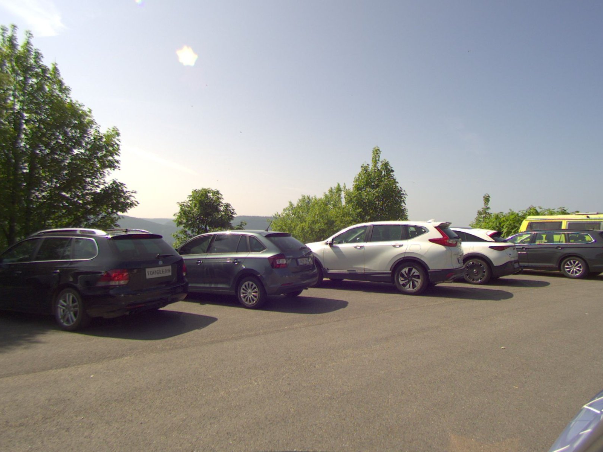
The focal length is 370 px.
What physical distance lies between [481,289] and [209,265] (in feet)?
20.7

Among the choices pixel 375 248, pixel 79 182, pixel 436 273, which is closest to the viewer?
pixel 436 273

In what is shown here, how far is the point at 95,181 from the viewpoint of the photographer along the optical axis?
1355 centimetres

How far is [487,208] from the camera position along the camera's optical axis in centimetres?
2402

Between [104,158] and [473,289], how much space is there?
14.2 m

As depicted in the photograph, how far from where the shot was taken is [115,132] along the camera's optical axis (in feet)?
50.3

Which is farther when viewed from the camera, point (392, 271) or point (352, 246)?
point (352, 246)

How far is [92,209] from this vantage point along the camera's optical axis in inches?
633

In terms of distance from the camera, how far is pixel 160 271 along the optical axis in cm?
591

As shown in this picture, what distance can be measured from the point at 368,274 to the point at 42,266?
6.47 meters

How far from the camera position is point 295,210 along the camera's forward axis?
16075mm

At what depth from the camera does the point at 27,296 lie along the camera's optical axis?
5.77 m

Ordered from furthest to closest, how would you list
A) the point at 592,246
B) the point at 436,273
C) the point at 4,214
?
the point at 4,214, the point at 592,246, the point at 436,273

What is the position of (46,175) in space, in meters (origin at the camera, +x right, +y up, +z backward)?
(-10.59, 2.01, -15.32)

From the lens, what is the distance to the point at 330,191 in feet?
61.1

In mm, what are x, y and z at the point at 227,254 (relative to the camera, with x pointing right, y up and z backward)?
(-1437, -542, -7286)

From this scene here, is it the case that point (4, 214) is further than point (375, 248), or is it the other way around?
point (4, 214)

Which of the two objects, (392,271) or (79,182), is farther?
(79,182)

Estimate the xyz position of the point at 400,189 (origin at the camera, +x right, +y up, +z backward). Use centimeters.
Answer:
(460, 163, -1748)

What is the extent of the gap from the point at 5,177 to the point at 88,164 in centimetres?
306

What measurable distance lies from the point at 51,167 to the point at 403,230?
12.1 metres

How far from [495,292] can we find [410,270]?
1.95 metres

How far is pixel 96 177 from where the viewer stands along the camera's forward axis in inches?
561
